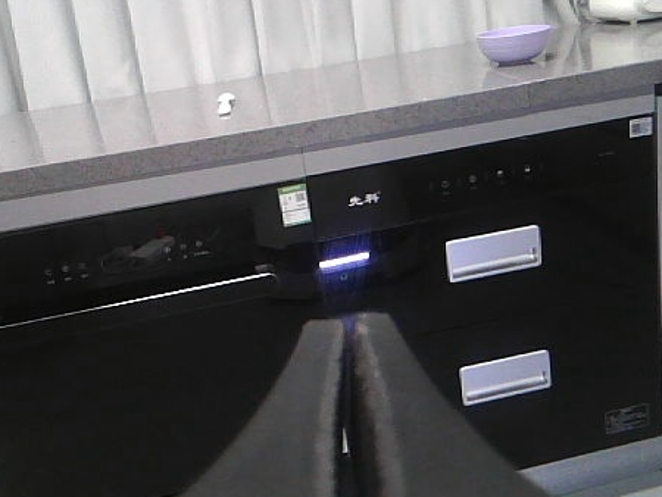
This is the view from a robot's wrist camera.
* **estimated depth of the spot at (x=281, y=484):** 0.066 metres
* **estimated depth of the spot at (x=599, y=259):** 1.228 metres
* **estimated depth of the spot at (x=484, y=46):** 1.328 metres
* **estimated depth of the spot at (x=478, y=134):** 1.115 metres
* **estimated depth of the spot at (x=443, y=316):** 1.220 metres
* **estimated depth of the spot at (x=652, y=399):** 1.376 metres
